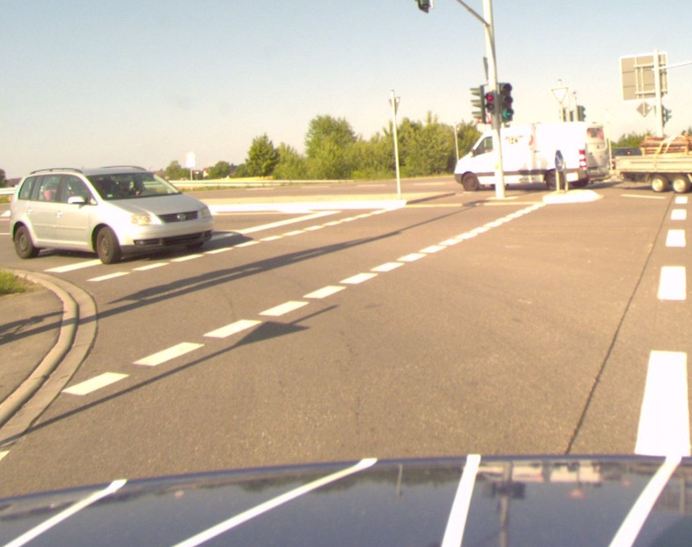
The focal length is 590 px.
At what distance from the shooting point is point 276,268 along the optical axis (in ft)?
31.5

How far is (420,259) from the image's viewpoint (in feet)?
30.4

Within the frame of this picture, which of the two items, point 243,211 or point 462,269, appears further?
point 243,211

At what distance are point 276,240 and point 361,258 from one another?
3526 mm

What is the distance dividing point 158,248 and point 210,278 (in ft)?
5.75

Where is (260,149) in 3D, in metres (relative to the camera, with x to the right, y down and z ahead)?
(-6.43, -9.94, 48.84)

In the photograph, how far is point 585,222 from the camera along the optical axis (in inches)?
454

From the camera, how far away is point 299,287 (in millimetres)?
8162

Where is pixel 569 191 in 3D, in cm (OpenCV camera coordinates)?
(738, -257, 1832)

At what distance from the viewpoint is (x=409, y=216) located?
15.2 meters

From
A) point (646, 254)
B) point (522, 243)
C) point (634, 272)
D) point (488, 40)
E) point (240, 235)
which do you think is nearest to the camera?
point (634, 272)

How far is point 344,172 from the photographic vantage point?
162ft

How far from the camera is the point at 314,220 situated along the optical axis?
15978 mm

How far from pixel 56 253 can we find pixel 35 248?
649 mm

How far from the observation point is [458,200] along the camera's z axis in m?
18.6

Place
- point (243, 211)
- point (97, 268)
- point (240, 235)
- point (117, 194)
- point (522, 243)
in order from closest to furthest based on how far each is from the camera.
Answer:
point (522, 243)
point (97, 268)
point (117, 194)
point (240, 235)
point (243, 211)

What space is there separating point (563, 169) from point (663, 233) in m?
6.49

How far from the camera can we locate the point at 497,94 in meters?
16.2

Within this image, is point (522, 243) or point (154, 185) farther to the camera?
point (154, 185)

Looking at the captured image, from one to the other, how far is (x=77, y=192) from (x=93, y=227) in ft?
5.18

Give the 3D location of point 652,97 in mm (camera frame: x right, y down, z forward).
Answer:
(15166, -8425, 25986)

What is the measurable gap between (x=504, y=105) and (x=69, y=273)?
36.7 ft

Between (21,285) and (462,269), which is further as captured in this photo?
(21,285)
